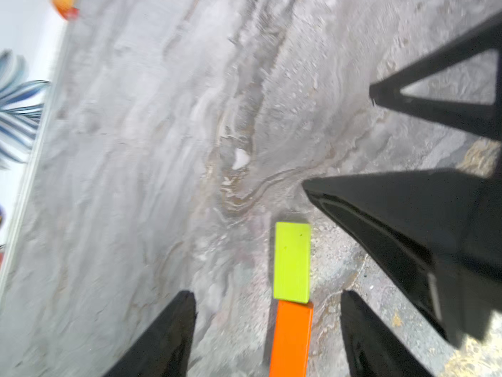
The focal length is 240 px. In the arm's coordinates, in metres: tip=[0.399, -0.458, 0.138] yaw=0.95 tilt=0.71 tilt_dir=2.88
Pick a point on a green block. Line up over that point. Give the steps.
Green block: pixel (292, 262)
Going straight down, the gripper lands at: (306, 260)
Error right in the image ≈ -0.012 m
Error up in the image ≈ -0.002 m
Image right, in the arm's axes = (cos(yaw), sin(yaw)) = (cos(0.95), sin(0.95)) = (0.582, 0.813)
Image up, in the arm's axes = (-sin(yaw), cos(yaw)) = (-0.813, 0.582)
Move = error right * image right + error up * image up = -0.012 * (0.582, 0.813) + (-0.002) * (-0.813, 0.582) = (-0.005, -0.011) m
Target = tip + move = (0.399, -0.458) + (-0.005, -0.011) = (0.394, -0.469) m
Length of the move = sqrt((-0.005)^2 + (-0.011)^2) = 0.012 m
Lined up before the move (within 0.02 m)? 0.012 < 0.02, so yes
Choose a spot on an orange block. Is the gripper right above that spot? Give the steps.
Orange block: pixel (290, 346)
Going straight down, the gripper lands at: (306, 260)
Error right in the image ≈ -0.015 m
Error up in the image ≈ -0.063 m
Image right, in the arm's axes = (cos(yaw), sin(yaw)) = (cos(0.95), sin(0.95)) = (0.582, 0.813)
Image up, in the arm's axes = (-sin(yaw), cos(yaw)) = (-0.813, 0.582)
Move = error right * image right + error up * image up = -0.015 * (0.582, 0.813) + (-0.063) * (-0.813, 0.582) = (0.042, -0.049) m
Target = tip + move = (0.399, -0.458) + (0.042, -0.049) = (0.441, -0.507) m
Length of the move = sqrt(0.042^2 + (-0.049)^2) = 0.065 m
Lined up (within 0.02 m)? 0.065 >= 0.02, so no
